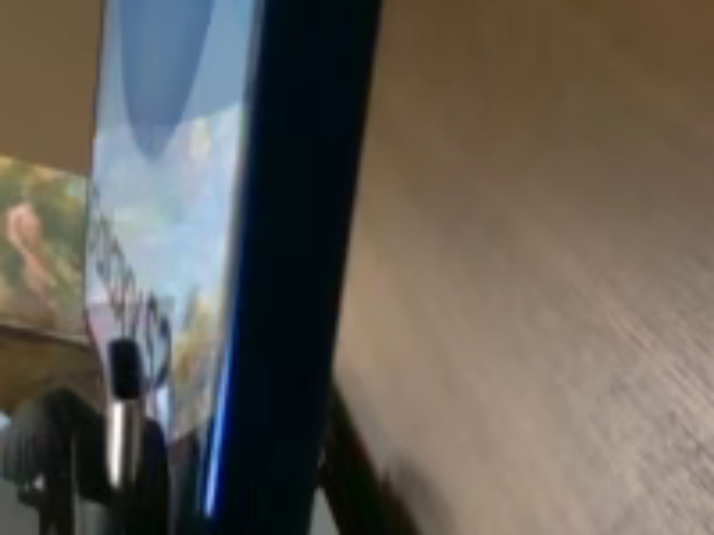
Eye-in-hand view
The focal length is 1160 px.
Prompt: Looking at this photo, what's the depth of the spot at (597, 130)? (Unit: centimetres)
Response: 43.9 centimetres

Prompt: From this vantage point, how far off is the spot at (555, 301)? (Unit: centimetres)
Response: 44.1 centimetres

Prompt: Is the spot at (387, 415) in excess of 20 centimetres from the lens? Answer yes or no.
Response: yes

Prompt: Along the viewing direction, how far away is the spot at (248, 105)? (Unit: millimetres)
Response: 74 millimetres

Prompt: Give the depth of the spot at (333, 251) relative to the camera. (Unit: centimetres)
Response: 7.7 centimetres

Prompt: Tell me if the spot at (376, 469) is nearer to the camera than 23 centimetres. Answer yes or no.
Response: no

